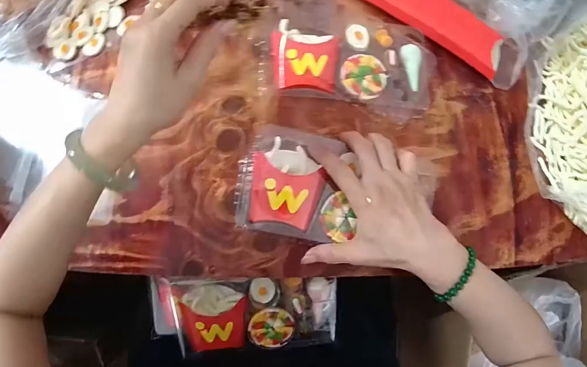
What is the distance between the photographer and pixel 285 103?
0.40 meters

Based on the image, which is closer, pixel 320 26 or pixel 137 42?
pixel 137 42

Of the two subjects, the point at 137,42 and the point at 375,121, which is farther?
the point at 375,121

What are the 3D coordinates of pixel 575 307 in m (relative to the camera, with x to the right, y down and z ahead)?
(0.621, 0.246, 0.557)

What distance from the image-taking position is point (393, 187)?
338mm

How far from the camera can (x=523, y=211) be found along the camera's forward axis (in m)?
0.41

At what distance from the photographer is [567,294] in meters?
0.56

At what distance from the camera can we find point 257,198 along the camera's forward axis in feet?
1.20

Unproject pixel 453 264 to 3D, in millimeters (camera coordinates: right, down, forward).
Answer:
(154, 74, 310)

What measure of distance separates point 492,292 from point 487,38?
1.229 feet

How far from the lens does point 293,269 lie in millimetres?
389

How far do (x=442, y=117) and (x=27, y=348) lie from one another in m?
0.51

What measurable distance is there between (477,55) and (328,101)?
22.4 centimetres

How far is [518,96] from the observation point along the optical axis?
426mm

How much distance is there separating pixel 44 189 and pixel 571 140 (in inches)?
24.73

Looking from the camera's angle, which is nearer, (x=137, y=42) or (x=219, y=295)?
(x=137, y=42)

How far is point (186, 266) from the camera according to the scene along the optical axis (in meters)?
0.38

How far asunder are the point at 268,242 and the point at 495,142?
0.32 meters

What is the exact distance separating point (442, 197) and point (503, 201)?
0.302 ft

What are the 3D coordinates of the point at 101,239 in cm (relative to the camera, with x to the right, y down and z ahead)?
(-22.6, 6.4, 37.4)

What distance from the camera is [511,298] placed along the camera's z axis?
0.29 m
